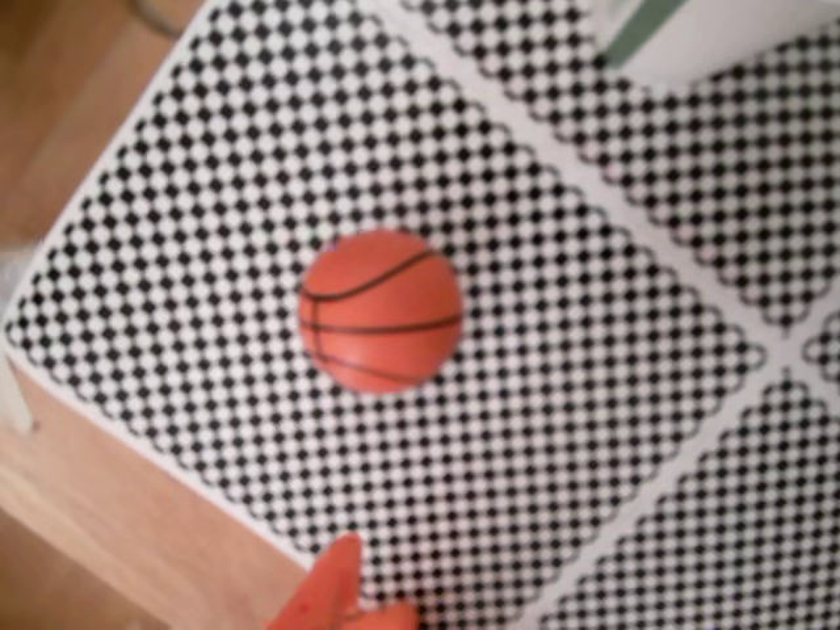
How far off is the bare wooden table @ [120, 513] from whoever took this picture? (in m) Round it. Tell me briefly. Looks like 0.22m.
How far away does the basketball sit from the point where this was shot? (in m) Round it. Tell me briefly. It's roughly 0.14m from the lens.
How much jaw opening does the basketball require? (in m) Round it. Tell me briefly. Around 0.06m, I'd say.
